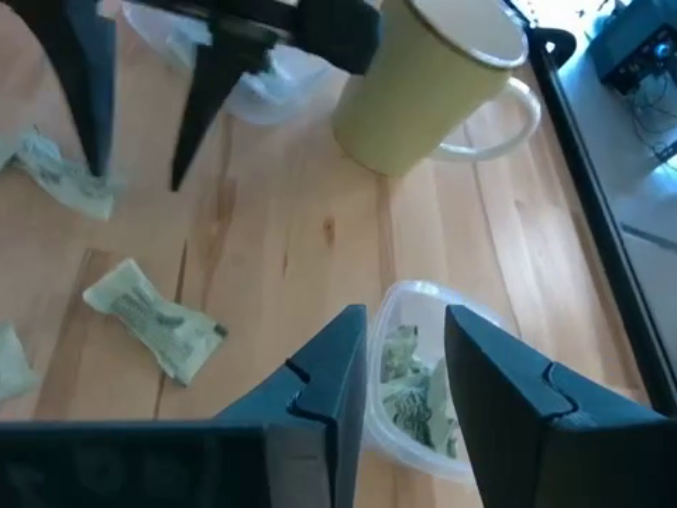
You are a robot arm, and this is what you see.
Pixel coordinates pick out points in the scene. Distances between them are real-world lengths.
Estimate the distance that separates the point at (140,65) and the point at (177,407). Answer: Roughly 8.4 in in a straight line.
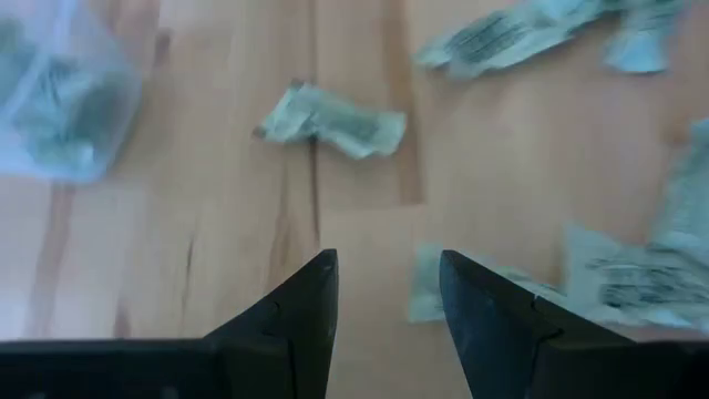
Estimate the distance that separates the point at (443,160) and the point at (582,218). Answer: Roughly 2.1 in in a straight line.
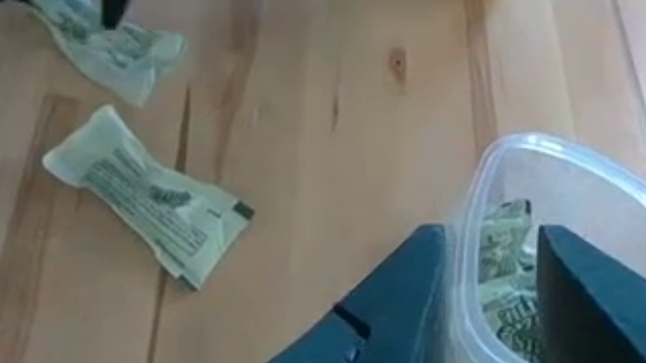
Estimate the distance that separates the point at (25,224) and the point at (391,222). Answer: Roughly 4.7 in in a straight line.
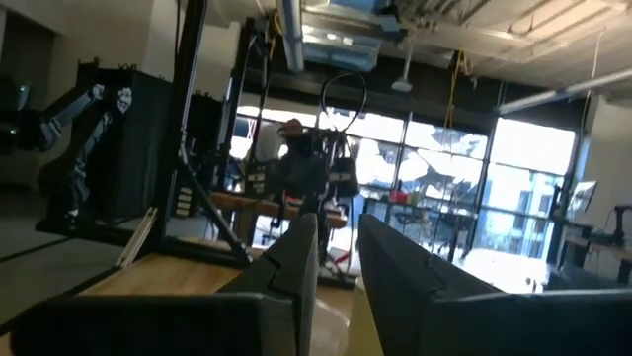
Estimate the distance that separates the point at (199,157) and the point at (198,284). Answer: Roughly 76.4 in in a straight line.
